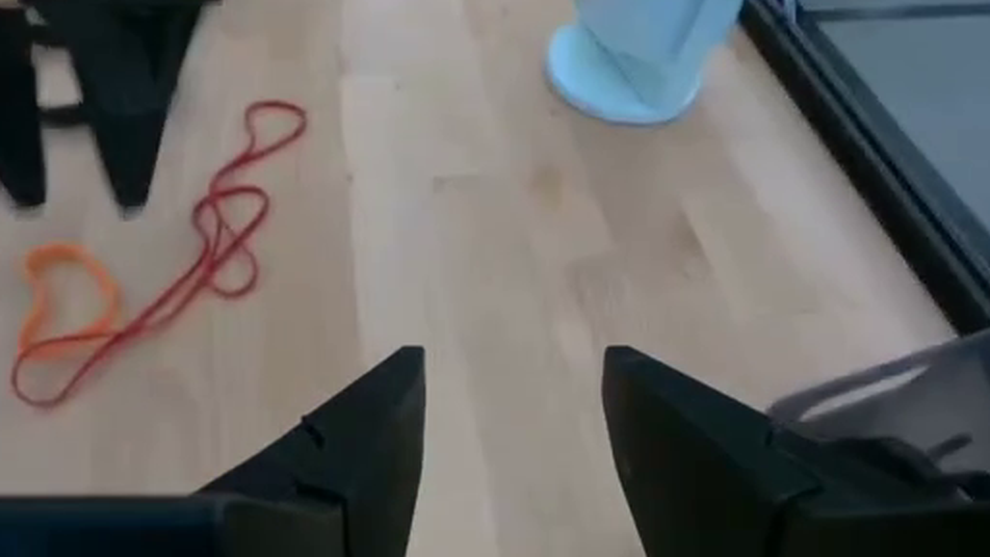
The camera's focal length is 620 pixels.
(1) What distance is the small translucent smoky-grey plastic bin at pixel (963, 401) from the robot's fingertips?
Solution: 244 mm
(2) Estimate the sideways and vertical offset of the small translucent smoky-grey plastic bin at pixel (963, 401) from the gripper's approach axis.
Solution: right: 196 mm, then down: 84 mm
